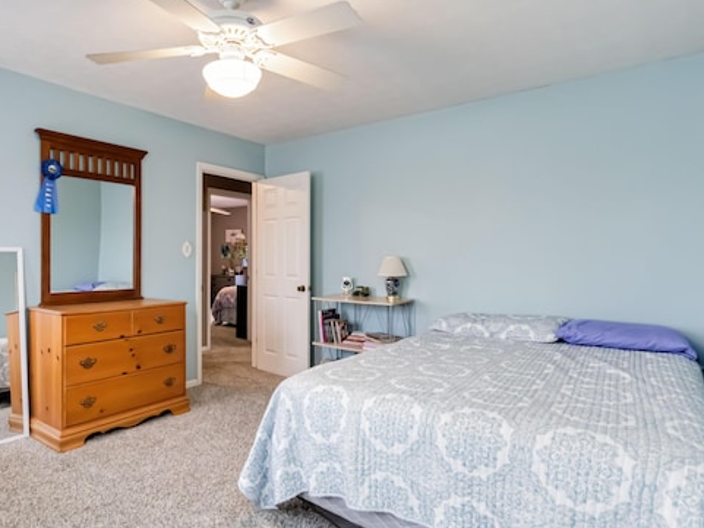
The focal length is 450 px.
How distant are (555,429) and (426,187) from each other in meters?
2.76

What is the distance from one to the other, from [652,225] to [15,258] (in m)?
4.21

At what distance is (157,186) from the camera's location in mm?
3753

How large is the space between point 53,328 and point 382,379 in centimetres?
213

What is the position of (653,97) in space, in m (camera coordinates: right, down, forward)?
(1.90, -1.06, 3.12)

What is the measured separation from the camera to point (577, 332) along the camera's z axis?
2937 mm

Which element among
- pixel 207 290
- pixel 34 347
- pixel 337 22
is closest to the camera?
pixel 337 22

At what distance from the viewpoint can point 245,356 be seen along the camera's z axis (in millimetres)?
5420

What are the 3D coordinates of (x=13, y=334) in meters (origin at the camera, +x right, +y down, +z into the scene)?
(-2.27, 0.47, 2.77)

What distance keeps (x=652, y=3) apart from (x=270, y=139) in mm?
3262

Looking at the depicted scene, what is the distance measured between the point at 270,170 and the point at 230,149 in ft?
1.83

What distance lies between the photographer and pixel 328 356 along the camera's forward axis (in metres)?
4.38

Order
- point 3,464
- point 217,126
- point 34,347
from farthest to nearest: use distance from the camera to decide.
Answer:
point 217,126
point 34,347
point 3,464

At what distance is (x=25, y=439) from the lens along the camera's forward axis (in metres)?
2.71

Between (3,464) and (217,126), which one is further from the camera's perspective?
(217,126)

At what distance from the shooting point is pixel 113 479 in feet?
7.47

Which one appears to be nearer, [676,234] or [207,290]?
[676,234]

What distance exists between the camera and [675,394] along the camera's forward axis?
1.89 m

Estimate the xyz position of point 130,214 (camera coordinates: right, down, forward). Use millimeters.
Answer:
(-1826, -411, 3532)

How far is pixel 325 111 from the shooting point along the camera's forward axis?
12.7 ft

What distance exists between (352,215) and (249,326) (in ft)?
10.1

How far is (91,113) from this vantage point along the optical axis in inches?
129

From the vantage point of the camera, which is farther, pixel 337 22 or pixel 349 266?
pixel 349 266
